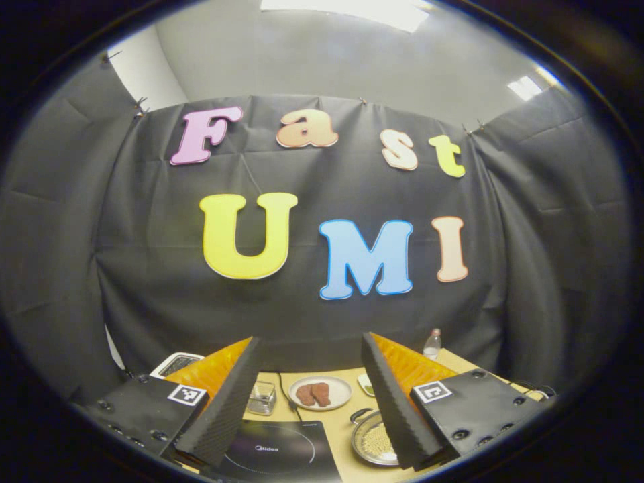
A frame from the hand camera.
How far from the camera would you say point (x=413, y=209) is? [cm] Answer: 90.4cm
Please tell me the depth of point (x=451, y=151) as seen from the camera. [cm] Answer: 102.7cm
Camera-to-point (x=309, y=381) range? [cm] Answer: 63.1cm
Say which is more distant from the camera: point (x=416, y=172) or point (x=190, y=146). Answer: point (x=416, y=172)
